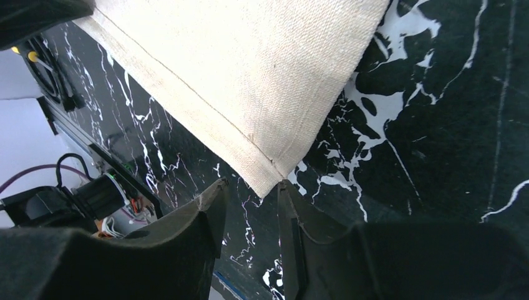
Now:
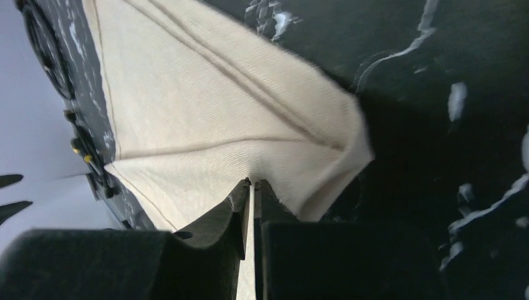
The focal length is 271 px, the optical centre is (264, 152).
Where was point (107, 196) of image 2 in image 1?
[66, 109]
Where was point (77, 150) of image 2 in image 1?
[17, 48]
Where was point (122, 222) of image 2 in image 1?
[88, 146]
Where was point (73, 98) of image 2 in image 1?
out of view
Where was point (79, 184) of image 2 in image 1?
[29, 111]
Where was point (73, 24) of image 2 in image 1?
out of view
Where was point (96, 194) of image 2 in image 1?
[53, 127]
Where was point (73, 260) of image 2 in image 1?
on the gripper
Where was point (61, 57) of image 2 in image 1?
out of view
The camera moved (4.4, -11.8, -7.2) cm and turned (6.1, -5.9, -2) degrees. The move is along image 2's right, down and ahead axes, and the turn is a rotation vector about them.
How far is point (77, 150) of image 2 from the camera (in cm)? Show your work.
Match in image 1: (17, 48)
Lens distortion: small
Corrected for the turn = (17, 48) rotated by (-6.1, 5.9, 2) degrees = (74, 80)
Disparity in y = 80 - 150 = -70 px
Pixels from centre = 80 - 152 = -72 px
Depth = (focal length × move down - pixels from centre × move ahead) / disparity = (271 × (-11.8) - (-72) × (-7.2)) / (-70) = (-3197.8 - 518.4) / (-70) = -3716.2 / (-70) = 53.1 cm
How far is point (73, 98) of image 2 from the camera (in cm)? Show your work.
Match in image 1: out of view, so can't triangulate
Depth ≈ 45.4 cm
